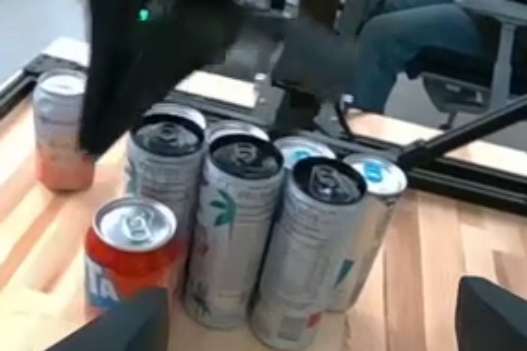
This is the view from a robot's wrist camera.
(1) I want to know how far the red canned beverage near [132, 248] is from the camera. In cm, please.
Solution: approx. 38.1 centimeters
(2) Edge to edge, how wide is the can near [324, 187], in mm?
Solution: approx. 50 millimeters
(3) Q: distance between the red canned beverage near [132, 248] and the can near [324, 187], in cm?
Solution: approx. 13.7 centimeters
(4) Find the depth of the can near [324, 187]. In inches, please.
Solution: approx. 16.4 inches
